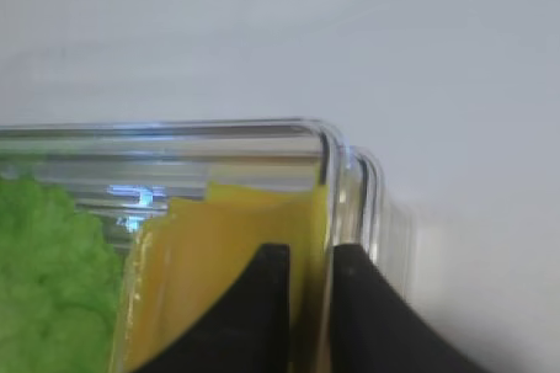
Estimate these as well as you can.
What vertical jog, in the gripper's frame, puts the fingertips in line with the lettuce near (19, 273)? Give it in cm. down by 4.6cm
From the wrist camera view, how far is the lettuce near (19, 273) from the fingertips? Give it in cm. 13.9cm
